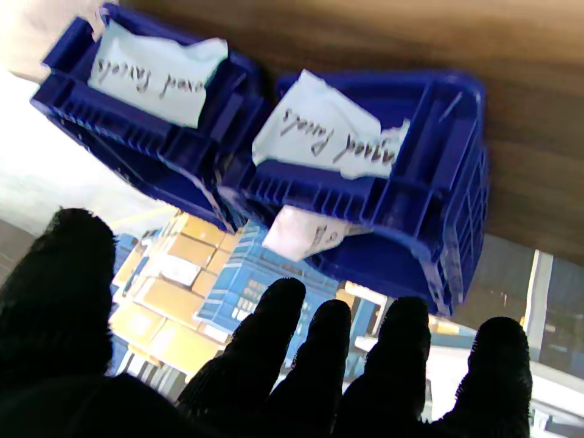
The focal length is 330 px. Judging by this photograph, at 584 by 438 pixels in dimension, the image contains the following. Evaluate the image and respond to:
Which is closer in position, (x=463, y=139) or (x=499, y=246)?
(x=463, y=139)

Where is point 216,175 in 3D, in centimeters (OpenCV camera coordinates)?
(-7.3, -4.2, 32.8)

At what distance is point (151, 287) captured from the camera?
0.593 m

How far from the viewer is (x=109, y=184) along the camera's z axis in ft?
2.336

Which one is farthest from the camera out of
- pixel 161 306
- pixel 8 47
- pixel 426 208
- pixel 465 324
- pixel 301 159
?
pixel 8 47

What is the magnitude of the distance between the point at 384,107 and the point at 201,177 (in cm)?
17.8

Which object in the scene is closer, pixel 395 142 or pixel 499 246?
pixel 395 142

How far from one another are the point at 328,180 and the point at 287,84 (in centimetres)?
13.1

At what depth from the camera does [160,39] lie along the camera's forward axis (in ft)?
1.156

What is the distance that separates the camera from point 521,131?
0.283 metres

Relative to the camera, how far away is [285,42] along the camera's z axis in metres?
0.314

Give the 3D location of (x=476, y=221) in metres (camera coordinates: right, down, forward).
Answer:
(0.172, 0.003, 0.304)

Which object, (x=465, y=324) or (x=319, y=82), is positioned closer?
(x=319, y=82)

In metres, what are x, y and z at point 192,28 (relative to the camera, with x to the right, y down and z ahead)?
(-0.104, -0.199, 0.353)

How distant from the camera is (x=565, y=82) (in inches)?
8.93

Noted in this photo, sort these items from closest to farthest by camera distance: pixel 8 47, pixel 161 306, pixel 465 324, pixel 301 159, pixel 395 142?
pixel 395 142
pixel 301 159
pixel 465 324
pixel 161 306
pixel 8 47

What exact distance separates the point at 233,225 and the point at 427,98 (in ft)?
1.115

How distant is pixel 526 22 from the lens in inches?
8.04

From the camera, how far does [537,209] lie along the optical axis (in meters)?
0.374

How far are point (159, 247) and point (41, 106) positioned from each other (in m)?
0.342

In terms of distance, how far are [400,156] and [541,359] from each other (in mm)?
394

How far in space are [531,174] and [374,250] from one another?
0.723 ft

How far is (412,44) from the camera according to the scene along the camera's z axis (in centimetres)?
25.4
